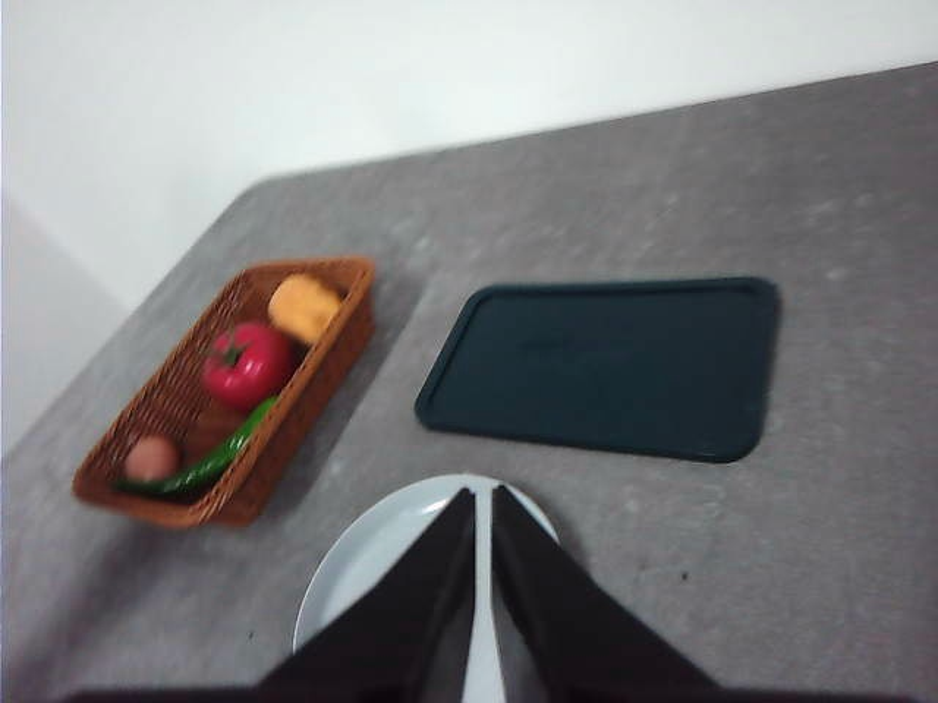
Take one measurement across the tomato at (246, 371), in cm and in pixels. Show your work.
Physical span ≈ 7.9 cm
Edge pixels: (229, 406), (268, 327)
Span in pixels = √((268 − 229)² + (406 − 327)²) = 88 px
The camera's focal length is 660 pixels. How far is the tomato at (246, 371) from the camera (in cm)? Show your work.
Depth = focal length × physical span / span in pixels = 660 × 7.9 / 88 = 59.2 cm
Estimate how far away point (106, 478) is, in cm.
59.0
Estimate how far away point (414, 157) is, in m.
0.883
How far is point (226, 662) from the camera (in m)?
0.466
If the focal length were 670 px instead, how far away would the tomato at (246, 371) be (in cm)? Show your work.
Depth = focal length × physical span / span in pixels = 670 × 7.9 / 88 = 60.1 cm
